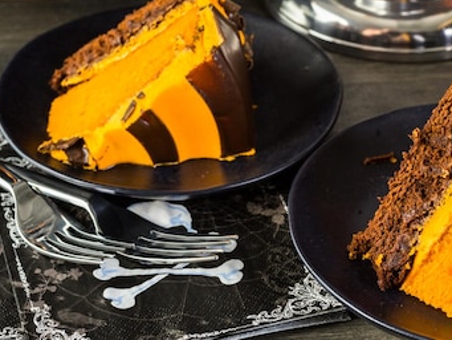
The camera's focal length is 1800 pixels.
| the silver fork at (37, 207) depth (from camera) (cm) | 85.3 |
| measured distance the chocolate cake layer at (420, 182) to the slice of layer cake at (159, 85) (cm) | 13.4 |
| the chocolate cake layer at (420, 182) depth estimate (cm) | 82.2 |
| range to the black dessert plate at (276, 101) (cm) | 92.7 |
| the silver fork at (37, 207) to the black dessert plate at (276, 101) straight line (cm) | 14.4 |
